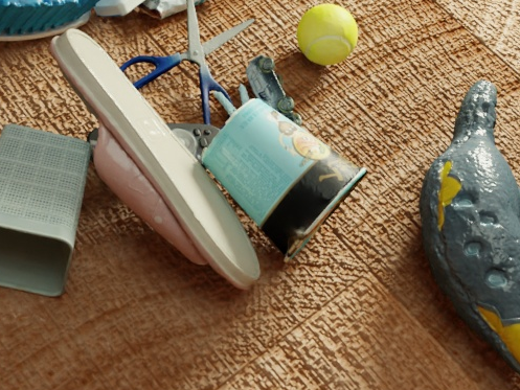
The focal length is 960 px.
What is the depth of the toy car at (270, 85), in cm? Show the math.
Edge pixels: (262, 54), (298, 125)
True size across the line of sight ≈ 8.0 cm
Size in the image = √((298 - 262)² + (125 - 54)²) = 80 px
Distance = focal length × true size / size in the image = 960 × 8.0 / 80 = 96.0 cm
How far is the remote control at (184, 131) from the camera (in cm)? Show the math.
Edge pixels: (91, 130), (210, 143)
True size across the line of sight ≈ 11.3 cm
Size in the image = √((210 - 91)² + (143 - 130)²) = 120 px
Distance = focal length × true size / size in the image = 960 × 11.3 / 120 = 90.4 cm
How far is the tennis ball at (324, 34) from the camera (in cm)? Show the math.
Edge pixels: (327, 3), (327, 65)
True size across the line of sight ≈ 6.7 cm
Size in the image = 65 - 3 = 62 px
Distance = focal length × true size / size in the image = 960 × 6.7 / 62 = 103.7 cm
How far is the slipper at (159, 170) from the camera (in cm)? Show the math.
Edge pixels: (68, 29), (251, 285)
True size across the line of sight ≈ 27.2 cm
Size in the image = √((251 - 68)² + (285 - 29)²) = 315 px
Distance = focal length × true size / size in the image = 960 × 27.2 / 315 = 82.9 cm
